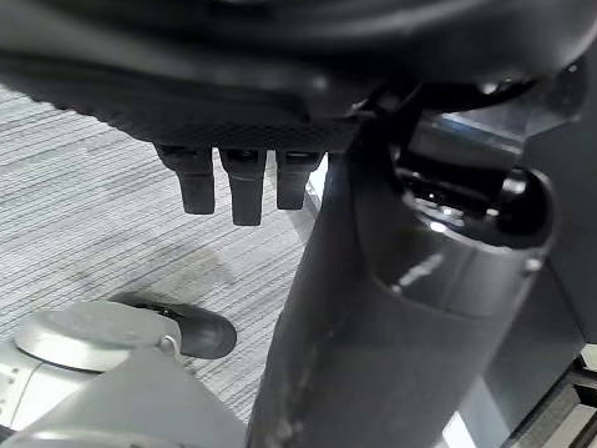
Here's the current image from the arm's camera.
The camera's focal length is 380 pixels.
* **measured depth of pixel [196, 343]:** 20.2 inches
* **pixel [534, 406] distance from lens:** 25.1 inches
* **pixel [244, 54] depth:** 2.2 inches
